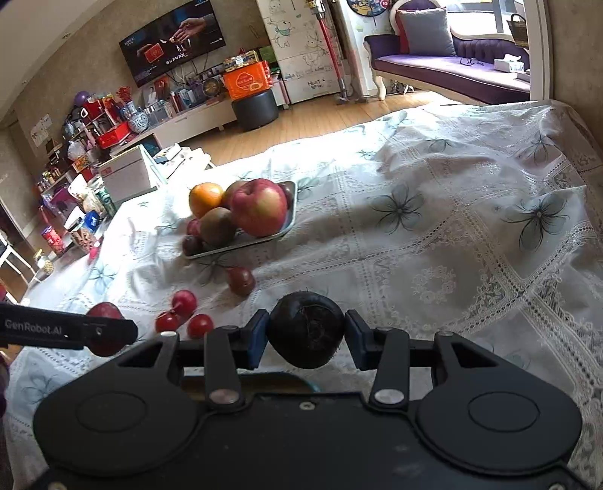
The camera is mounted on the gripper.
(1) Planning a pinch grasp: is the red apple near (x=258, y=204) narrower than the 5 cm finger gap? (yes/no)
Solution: no
